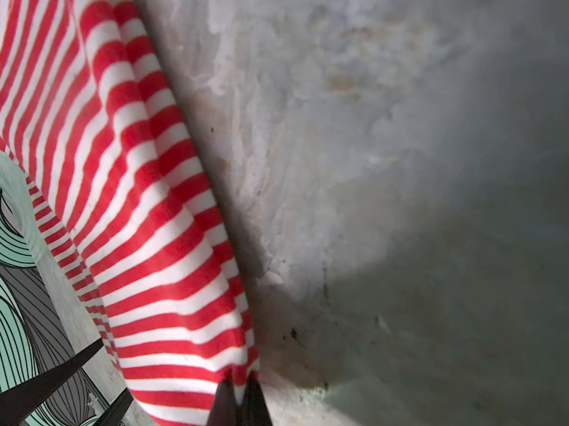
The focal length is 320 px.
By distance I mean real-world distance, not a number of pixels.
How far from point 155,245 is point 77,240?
6.2 cm

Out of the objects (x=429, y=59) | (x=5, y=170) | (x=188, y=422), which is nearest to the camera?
(x=429, y=59)

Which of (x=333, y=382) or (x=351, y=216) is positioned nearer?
(x=351, y=216)

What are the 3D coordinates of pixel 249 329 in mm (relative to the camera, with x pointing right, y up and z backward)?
(-10, -31, -89)

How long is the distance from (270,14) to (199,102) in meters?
0.03

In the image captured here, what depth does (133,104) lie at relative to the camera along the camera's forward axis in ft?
0.26

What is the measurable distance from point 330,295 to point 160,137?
5.8 cm

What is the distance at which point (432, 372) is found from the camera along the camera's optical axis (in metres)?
0.07

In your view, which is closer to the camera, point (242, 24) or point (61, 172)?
point (242, 24)

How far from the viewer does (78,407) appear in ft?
1.91

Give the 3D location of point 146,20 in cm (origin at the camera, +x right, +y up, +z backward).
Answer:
(-3.8, 5.0, -8.3)

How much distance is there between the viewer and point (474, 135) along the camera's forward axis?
0.161 feet

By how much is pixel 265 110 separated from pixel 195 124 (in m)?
0.03

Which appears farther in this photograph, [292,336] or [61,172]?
[61,172]

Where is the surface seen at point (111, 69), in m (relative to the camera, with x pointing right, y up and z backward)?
(-0.045, 0.035, -0.077)

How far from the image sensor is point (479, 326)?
0.06 meters

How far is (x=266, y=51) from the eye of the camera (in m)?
0.06

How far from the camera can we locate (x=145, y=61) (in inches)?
3.18

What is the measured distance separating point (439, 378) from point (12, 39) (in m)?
0.18

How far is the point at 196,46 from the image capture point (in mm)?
75

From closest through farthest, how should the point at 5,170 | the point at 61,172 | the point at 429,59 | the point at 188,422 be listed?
the point at 429,59, the point at 188,422, the point at 61,172, the point at 5,170

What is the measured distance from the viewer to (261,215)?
0.08 meters

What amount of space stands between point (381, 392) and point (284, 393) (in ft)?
0.13
